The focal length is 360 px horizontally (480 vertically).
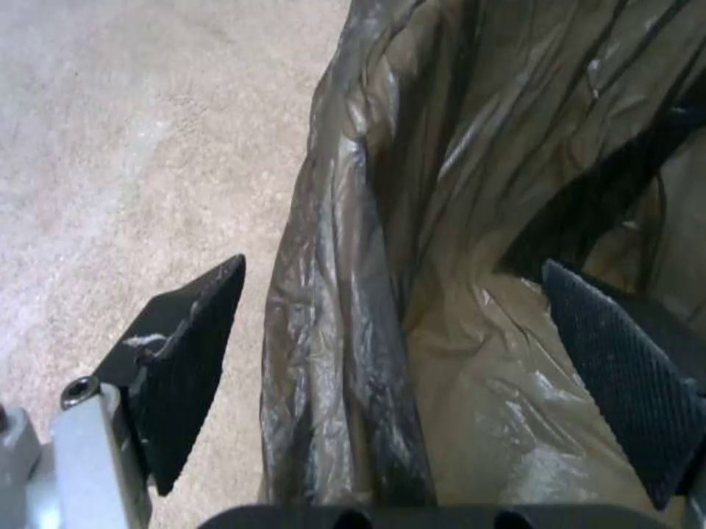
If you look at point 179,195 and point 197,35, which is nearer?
point 179,195

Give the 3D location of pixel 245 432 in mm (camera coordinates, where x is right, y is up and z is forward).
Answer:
(-84, -94, 281)

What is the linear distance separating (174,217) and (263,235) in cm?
8.6

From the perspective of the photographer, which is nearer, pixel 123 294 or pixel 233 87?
pixel 123 294

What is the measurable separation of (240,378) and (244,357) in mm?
14

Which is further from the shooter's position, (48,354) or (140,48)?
(140,48)

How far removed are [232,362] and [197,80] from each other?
0.821 feet

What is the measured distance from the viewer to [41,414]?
0.288 meters

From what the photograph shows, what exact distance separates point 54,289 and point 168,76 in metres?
0.204

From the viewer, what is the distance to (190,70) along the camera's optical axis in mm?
406

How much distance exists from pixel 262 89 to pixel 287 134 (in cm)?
5.5

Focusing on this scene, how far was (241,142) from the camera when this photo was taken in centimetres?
37.5

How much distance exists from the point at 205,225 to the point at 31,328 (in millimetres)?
155

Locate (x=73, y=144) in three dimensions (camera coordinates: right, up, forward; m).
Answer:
(-0.290, 0.099, 0.371)

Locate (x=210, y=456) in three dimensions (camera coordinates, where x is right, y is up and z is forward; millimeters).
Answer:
(-109, -106, 276)

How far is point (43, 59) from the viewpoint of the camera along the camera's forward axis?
41.2 centimetres

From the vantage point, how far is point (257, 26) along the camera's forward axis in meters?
0.431

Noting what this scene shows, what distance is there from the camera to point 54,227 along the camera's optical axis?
338 mm

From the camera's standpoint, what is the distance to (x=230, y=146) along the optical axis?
0.373 meters

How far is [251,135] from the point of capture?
37.8cm

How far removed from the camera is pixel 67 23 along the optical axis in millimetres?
433
